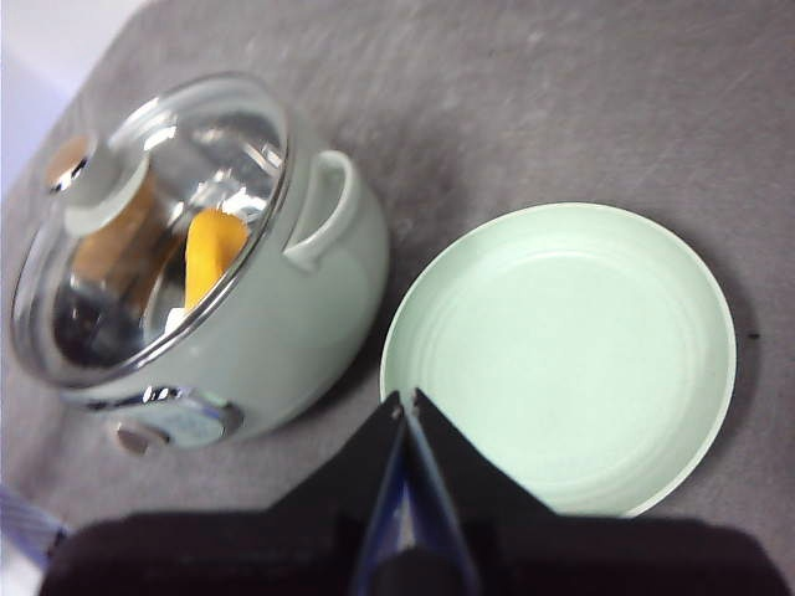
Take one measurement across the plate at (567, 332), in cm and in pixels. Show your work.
Real size ≈ 19.2 cm
Edge pixels: (437, 257), (714, 436)
Apparent size = √((714 - 437)² + (436 - 257)²) = 330 px
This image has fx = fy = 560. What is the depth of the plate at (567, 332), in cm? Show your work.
Depth = focal length × real size / apparent size = 560 × 19.2 / 330 = 32.6 cm
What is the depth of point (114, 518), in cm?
45.1
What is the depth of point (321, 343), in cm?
35.0
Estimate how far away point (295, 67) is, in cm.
63.9
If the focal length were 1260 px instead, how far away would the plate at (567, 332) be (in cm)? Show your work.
Depth = focal length × real size / apparent size = 1260 × 19.2 / 330 = 73.3 cm
